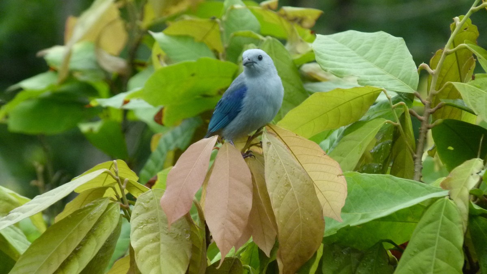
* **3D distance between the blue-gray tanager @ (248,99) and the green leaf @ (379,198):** 260 mm
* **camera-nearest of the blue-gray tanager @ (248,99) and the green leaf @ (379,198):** the green leaf
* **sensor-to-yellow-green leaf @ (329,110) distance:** 892 mm
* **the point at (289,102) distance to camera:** 1071 mm
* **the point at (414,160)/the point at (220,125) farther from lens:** the point at (220,125)
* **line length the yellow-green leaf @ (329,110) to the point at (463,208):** 200 mm
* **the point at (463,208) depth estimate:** 764 mm
